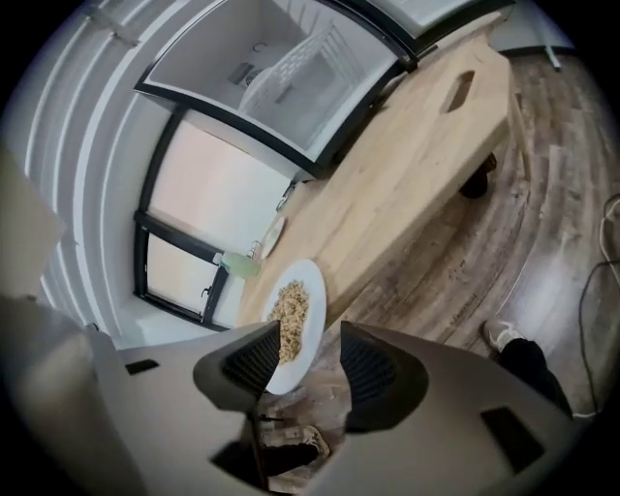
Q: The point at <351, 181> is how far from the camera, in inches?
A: Maybe 7.6 inches.
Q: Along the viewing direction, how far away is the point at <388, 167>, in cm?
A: 13.2 centimetres or so.
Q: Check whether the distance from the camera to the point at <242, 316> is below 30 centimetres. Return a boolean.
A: False
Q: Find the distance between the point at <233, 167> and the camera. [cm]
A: About 86.1 centimetres from the camera.
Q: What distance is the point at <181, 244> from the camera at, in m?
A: The depth is 0.919 metres.
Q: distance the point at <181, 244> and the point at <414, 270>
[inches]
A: 62.7 inches
